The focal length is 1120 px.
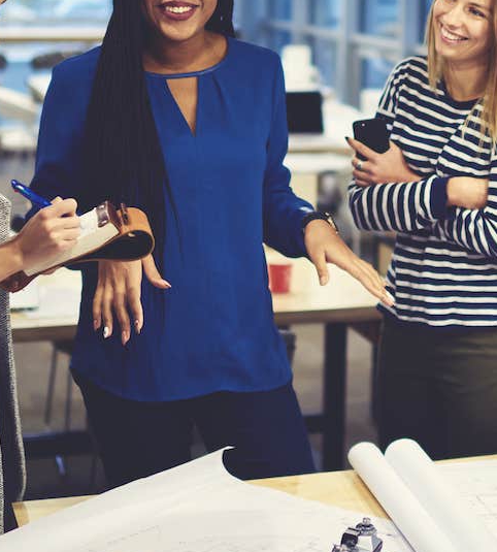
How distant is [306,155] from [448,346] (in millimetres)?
4454

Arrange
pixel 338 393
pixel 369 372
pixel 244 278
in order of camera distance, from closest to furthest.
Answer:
pixel 244 278 → pixel 338 393 → pixel 369 372

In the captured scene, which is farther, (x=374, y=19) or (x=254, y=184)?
(x=374, y=19)

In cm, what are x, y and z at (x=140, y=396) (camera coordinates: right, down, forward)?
(-19, 22, 205)

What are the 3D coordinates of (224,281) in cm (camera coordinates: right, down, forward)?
(-4, 1, 206)

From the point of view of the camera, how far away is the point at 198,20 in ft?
6.72

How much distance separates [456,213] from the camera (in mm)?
2298

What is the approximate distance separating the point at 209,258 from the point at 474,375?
65 centimetres

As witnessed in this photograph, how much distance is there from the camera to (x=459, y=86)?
7.78ft

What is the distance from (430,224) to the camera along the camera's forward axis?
2.32 m

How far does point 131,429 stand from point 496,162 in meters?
0.91

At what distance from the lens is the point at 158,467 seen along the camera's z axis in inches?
82.2

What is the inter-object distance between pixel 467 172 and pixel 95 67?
0.81 metres

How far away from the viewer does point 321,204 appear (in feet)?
22.9

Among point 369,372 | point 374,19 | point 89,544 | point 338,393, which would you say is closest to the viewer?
point 89,544

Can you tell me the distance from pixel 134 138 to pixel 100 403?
49 cm

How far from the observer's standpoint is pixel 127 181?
2019 mm

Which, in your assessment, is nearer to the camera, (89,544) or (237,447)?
(89,544)

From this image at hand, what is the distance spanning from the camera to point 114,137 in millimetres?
2006

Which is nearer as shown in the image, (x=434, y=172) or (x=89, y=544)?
(x=89, y=544)

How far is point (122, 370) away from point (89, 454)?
7.43 feet

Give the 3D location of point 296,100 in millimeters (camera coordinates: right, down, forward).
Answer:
(281, -1028, 6534)

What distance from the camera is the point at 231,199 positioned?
2051 mm
